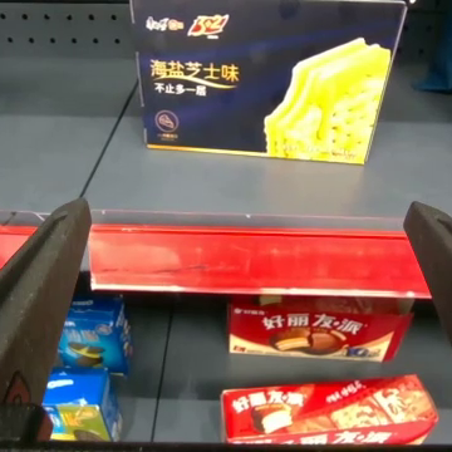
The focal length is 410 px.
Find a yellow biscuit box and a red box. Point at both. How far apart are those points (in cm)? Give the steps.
Yellow biscuit box: pixel (264, 69), depth ≈ 30.0 cm
Red box: pixel (362, 412), depth ≈ 47.1 cm
Difference across the image ≈ 35.5 cm
Depth difference = 47.1 − 30.0 = 17.1 cm
Total distance = √(difference across the image² + depth difference²) = √(35.5² + 17.1²) = 39.4 cm
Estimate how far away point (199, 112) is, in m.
0.316
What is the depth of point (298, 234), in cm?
25.0
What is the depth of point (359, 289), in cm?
26.2
